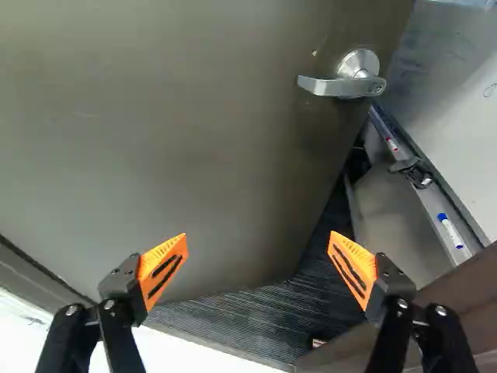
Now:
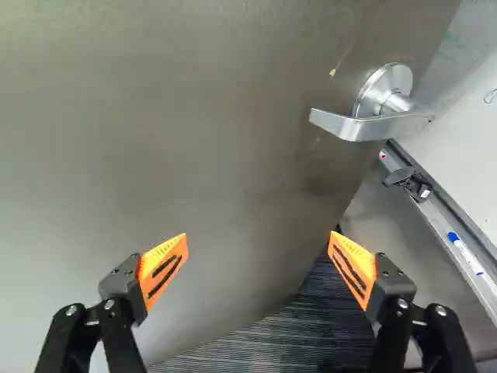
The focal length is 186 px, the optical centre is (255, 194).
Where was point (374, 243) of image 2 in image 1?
[381, 237]
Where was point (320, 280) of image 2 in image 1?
[323, 264]
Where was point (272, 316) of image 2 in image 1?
[273, 285]
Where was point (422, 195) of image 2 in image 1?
[422, 182]
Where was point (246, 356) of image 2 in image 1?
[246, 312]
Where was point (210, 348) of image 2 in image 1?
[218, 300]
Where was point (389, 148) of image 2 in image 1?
[402, 141]
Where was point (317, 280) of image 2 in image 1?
[320, 264]
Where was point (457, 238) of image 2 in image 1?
[446, 217]
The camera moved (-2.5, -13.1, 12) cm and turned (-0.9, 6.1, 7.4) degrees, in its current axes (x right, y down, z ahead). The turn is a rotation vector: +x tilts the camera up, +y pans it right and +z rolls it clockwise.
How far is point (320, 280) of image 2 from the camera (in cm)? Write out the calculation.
In image 1: (323, 264)
Lens distortion: small
Without the rotation = (323, 264) rotated by (0.9, -6.1, -7.4) degrees = (309, 251)
Shift in y = 251 − 280 = -29 px
Pixels from centre = 251 − 194 = 57 px
Depth = (focal length × move down − pixels from centre × move ahead) ÷ shift = (186 × (-13.1) − 57 × 12) ÷ (-29) = (-2436.6 − 684) ÷ (-29) = -3120.6 ÷ (-29) = 107.6 cm
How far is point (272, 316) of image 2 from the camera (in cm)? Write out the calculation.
In image 1: (273, 285)
Lens distortion: small
Without the rotation = (273, 285) rotated by (0.9, -6.1, -7.4) degrees = (264, 279)
Shift in y = 279 − 316 = -37 px
Pixels from centre = 279 − 194 = 85 px
Depth = (focal length × move down − pixels from centre × move ahead) ÷ shift = (186 × (-13.1) − 85 × 12) ÷ (-37) = (-2436.6 − 1020) ÷ (-37) = -3456.6 ÷ (-37) = 93.4 cm
